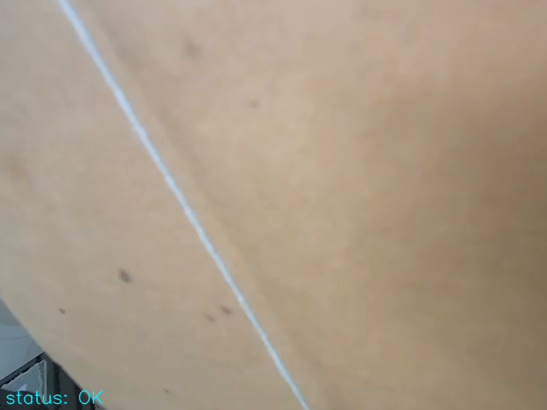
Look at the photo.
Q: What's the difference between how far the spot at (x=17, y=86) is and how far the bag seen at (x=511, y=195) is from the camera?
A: about 0.041 metres
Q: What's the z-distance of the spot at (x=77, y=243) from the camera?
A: about 0.102 metres
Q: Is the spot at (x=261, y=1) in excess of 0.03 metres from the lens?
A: yes
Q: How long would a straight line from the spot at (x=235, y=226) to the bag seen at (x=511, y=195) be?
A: about 0.046 metres
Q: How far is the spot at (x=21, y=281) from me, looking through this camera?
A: about 0.137 metres
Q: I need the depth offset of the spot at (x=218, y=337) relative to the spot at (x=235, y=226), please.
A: about 0.024 metres
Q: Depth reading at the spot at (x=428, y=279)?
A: about 0.051 metres
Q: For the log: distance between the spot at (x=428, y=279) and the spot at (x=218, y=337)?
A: about 0.059 metres
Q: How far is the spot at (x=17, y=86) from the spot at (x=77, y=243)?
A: about 0.038 metres
